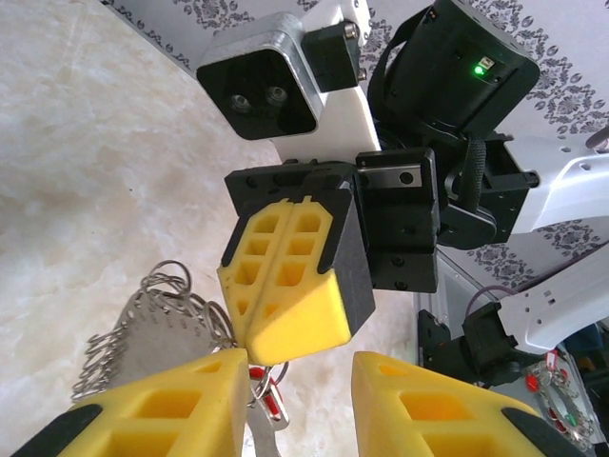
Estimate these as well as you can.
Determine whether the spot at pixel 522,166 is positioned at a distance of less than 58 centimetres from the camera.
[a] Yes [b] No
[a] Yes
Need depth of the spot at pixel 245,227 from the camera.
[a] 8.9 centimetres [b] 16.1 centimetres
[b] 16.1 centimetres
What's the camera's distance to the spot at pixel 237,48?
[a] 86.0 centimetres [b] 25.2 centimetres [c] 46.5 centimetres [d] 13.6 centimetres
[d] 13.6 centimetres
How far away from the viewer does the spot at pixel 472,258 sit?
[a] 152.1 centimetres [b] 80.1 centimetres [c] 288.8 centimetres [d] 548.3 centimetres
[b] 80.1 centimetres
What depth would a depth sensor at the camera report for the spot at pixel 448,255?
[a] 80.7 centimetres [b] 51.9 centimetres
[a] 80.7 centimetres
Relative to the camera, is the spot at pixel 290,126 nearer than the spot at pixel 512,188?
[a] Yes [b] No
[a] Yes
